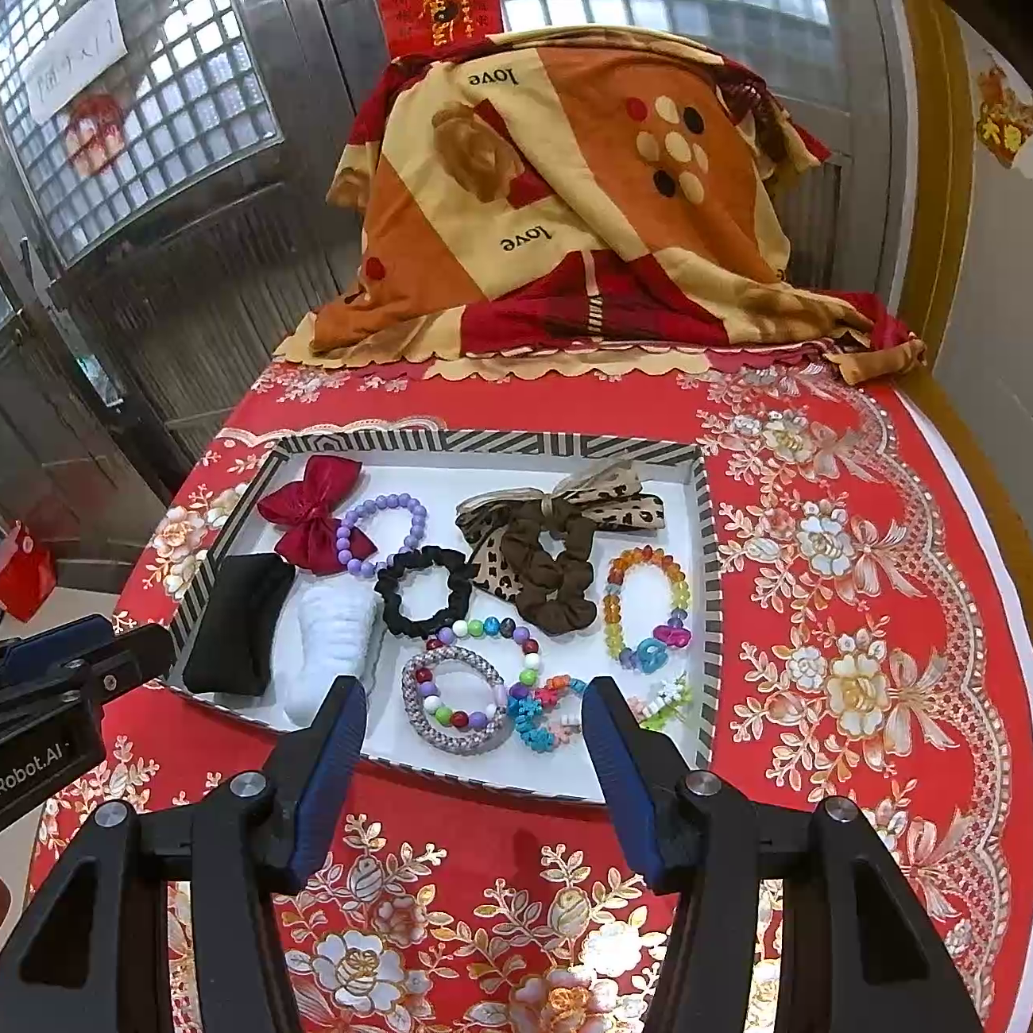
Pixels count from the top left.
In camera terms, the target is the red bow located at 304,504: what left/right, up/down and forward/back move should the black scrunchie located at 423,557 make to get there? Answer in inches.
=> left 3.7 inches, up 1.6 inches, forward 1.5 inches
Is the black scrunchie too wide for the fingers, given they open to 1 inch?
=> yes
